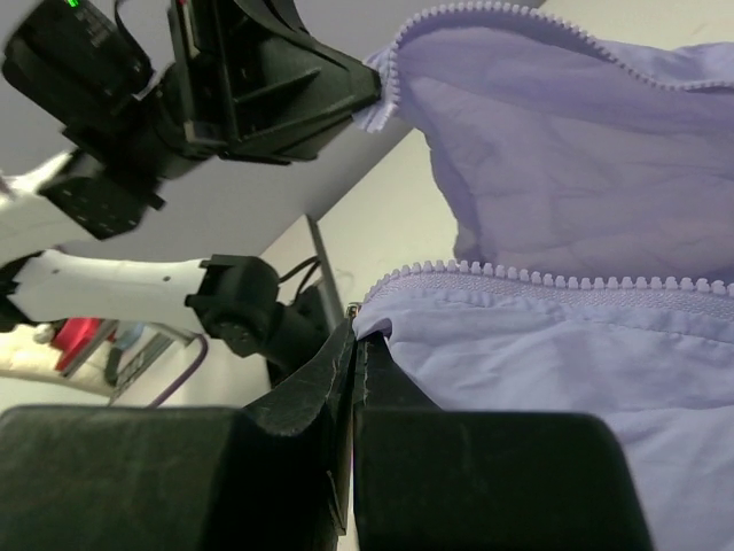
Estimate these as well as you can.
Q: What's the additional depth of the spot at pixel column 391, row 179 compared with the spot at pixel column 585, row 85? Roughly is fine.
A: The spot at pixel column 391, row 179 sits 417 mm further back.
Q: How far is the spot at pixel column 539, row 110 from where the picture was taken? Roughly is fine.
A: Approximately 229 mm.
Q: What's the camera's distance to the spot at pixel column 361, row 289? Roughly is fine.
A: 534 mm, roughly.
